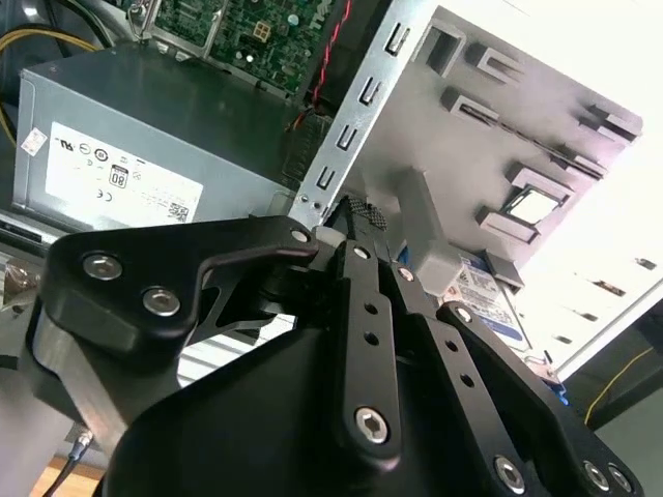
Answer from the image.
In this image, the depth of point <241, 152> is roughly 221 millimeters.
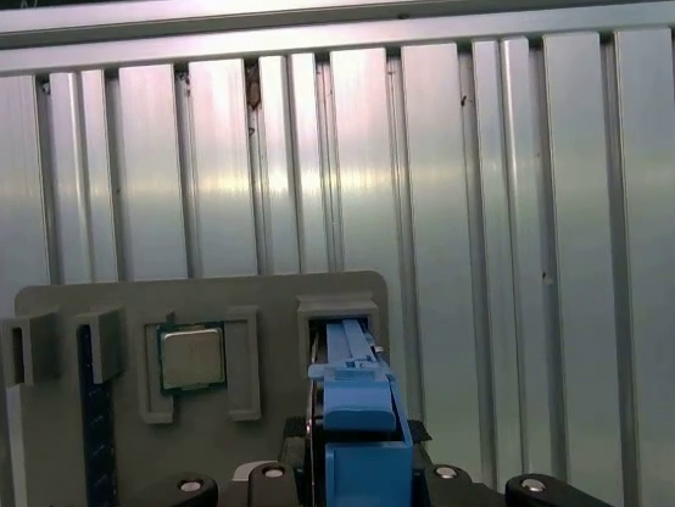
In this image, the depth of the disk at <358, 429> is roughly 121 millimeters.
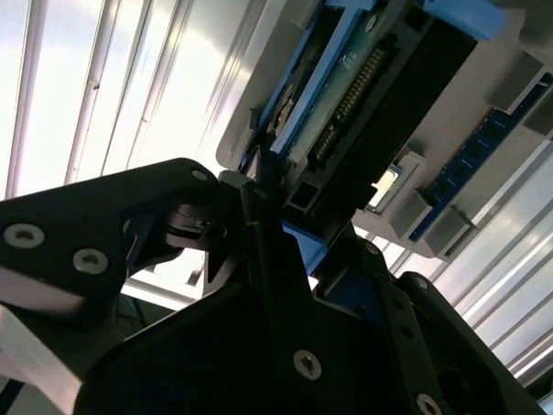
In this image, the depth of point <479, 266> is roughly 331 millimeters.
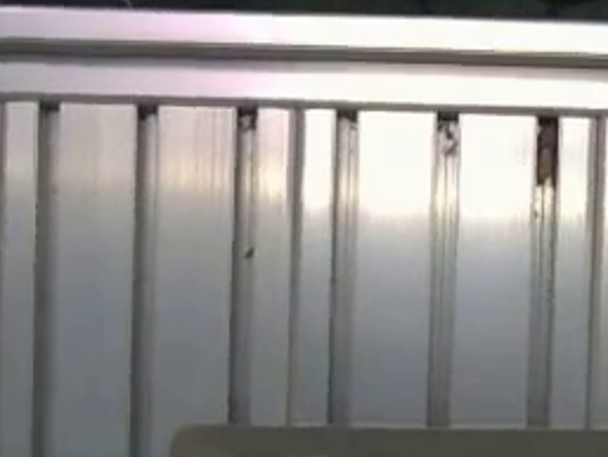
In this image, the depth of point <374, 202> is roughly 377 millimeters.
